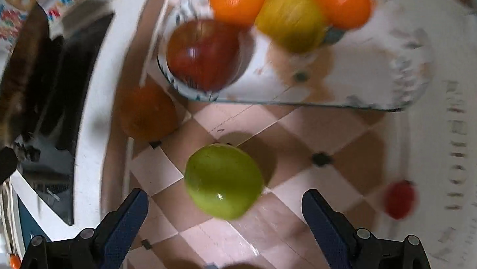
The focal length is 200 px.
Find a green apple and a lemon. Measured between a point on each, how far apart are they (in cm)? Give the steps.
Green apple: pixel (224, 181), depth ≈ 12.9 cm
Lemon: pixel (290, 18), depth ≈ 12.3 cm
Offset in the image plane ≈ 12.3 cm
Depth offset = 12.9 - 12.3 = 0.6 cm
Total distance = √(offset in the image plane² + depth offset²) = √(12.3² + 0.6²) = 12.3 cm
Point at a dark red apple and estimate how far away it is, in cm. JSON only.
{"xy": [202, 47], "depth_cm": 13.5}
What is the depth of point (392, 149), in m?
0.13
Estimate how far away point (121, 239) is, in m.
0.07
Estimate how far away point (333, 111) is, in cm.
15.7
